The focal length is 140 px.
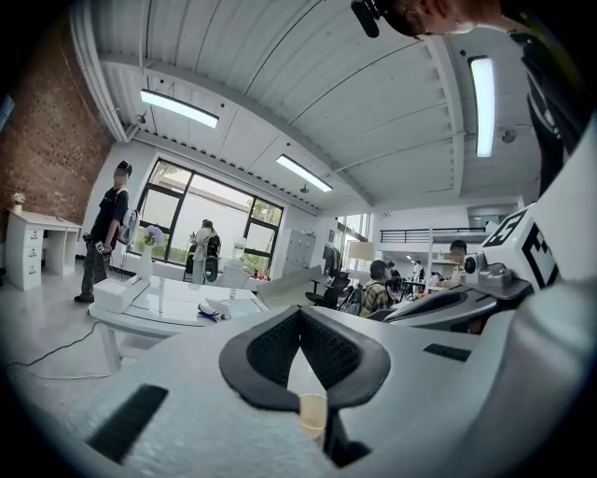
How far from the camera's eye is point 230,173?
115.71 inches

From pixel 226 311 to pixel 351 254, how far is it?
16.464 feet

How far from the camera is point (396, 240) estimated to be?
4728 millimetres

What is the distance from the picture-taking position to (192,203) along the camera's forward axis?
277.9 cm

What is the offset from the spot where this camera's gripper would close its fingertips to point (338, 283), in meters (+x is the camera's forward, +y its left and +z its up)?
(2.754, -0.843, -0.943)

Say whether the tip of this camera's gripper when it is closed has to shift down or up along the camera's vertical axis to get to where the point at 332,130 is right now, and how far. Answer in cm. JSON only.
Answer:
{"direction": "up", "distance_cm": 151.9}

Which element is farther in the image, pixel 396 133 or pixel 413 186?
pixel 413 186

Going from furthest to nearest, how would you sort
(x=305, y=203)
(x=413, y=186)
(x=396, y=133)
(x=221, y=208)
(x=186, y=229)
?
(x=305, y=203)
(x=221, y=208)
(x=186, y=229)
(x=413, y=186)
(x=396, y=133)

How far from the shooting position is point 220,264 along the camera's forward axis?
3182 millimetres

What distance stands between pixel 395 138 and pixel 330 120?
0.910 metres

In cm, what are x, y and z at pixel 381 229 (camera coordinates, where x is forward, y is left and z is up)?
(523.8, -339.7, 30.0)

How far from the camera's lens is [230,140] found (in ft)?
6.914

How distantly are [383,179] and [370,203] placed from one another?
0.841 m

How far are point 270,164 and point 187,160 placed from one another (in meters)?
1.858

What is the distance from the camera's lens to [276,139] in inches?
79.04

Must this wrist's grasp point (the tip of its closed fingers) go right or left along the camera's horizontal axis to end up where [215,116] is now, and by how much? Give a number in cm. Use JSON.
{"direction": "left", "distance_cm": 103.2}

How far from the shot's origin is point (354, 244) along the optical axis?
4988 millimetres

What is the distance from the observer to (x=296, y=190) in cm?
371.8

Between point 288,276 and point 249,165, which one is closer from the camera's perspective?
point 249,165

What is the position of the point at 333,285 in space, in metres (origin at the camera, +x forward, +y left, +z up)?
(2.920, -0.765, -1.055)

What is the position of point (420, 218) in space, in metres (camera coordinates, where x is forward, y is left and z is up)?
(4.156, -4.406, 0.638)

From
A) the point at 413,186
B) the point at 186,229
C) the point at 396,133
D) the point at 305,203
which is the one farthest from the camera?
the point at 305,203

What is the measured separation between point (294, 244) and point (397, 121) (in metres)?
3.197

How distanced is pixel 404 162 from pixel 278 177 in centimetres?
260.6

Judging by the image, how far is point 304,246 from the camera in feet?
12.712

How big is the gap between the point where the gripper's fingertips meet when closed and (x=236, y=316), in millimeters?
652

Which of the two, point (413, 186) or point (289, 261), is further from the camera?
point (289, 261)
